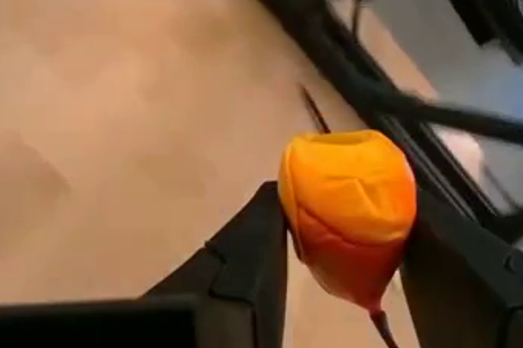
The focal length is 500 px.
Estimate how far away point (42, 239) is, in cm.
28.9
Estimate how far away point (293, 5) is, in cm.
51.6
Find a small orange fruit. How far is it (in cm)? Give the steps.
Location: (347, 204)
Endpoints: (290, 232), (409, 233)
Apparent size = √((409 - 290)² + (233 - 232)²) = 119 px
Actual size ≈ 2.1 cm
Distance = focal length × actual size / apparent size = 500 × 2.1 / 119 = 8.8 cm
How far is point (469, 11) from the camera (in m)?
0.84
